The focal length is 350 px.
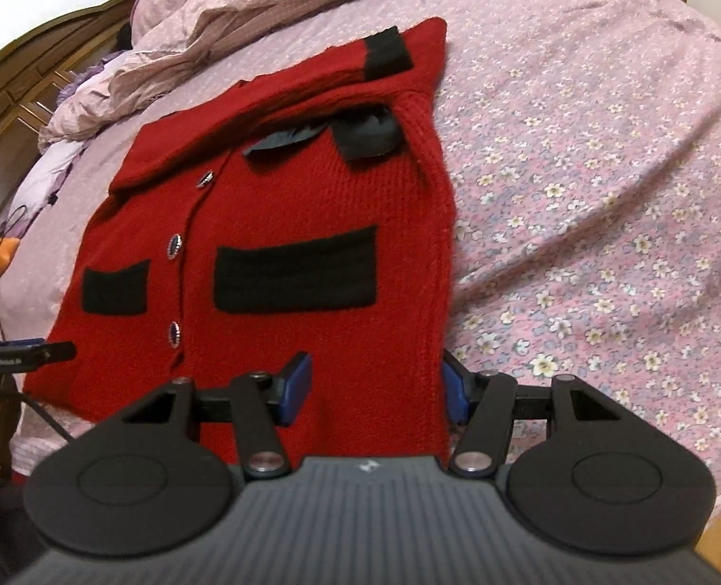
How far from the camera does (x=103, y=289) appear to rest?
0.921ft

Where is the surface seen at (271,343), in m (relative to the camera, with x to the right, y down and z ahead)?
(-0.052, 0.030, 0.202)

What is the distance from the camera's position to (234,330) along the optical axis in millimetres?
216

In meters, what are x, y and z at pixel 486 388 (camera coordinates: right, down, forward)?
(0.033, 0.025, 0.086)

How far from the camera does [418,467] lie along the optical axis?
56 millimetres

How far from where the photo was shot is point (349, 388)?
0.171 m

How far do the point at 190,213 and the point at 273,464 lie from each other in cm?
26.3

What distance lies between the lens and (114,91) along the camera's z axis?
0.640 meters

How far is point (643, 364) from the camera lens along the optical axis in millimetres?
121

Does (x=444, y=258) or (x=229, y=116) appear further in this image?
(x=229, y=116)

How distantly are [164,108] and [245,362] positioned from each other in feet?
2.131

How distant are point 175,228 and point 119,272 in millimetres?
80

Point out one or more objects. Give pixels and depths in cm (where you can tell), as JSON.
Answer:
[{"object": "crumpled pink duvet", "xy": [183, 34], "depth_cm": 58.3}, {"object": "wooden headboard", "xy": [45, 76]}]

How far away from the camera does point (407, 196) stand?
19.8cm

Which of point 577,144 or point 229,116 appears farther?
point 229,116

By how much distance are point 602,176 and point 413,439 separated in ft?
0.584

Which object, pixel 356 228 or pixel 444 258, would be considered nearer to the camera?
pixel 444 258

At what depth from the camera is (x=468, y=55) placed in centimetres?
27.0
